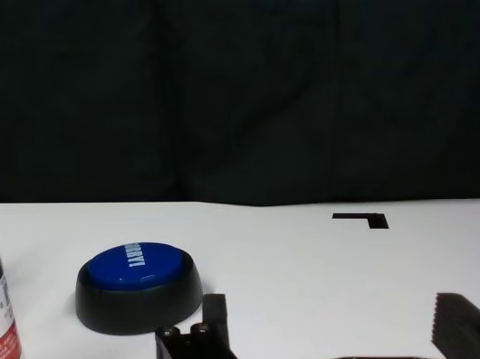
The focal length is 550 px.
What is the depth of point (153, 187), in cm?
62.0
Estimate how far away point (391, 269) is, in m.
0.410
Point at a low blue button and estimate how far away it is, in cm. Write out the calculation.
Position in the image: (136, 266)
Opposite edges: (88, 271), (182, 262)
Size in pixels = sqrt((182 - 88)**2 + (271 - 262)**2) = 94 px
Real size ~ 6.3 cm
Distance from the camera = focal length * real size / size in pixels = 550 * 6.3 / 94 = 36.9 cm
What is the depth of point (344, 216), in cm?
52.3
